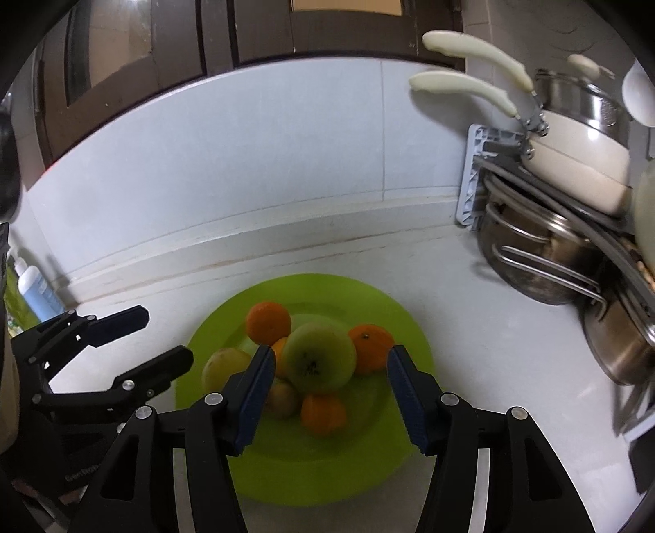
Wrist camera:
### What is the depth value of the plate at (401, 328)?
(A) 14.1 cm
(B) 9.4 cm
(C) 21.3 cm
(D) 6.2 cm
(C)

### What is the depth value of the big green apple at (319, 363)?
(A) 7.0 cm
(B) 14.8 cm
(B)

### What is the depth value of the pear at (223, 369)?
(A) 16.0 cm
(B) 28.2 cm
(A)

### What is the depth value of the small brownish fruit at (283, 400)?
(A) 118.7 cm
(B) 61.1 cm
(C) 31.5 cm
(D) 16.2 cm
(D)

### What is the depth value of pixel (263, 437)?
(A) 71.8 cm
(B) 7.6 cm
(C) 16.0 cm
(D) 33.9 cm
(C)

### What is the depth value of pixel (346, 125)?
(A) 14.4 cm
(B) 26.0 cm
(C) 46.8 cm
(B)

